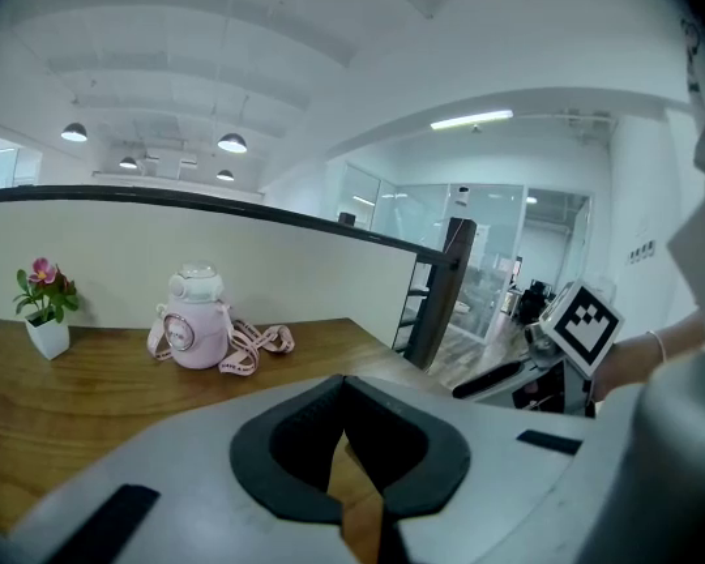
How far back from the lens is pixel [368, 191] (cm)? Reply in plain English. I'd say 368.1 cm.
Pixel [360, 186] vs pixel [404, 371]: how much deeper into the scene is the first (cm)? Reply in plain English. By about 315.0 cm.
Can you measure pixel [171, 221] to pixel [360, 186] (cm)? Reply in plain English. Around 373.9 cm, point to point.
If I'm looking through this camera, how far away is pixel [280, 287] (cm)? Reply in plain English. About 45.6 cm from the camera.
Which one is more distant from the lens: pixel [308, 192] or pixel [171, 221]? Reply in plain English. Pixel [308, 192], by depth.
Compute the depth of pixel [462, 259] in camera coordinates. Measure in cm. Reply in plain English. Around 119.7 cm.
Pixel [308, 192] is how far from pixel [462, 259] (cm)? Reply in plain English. approx 284.3 cm
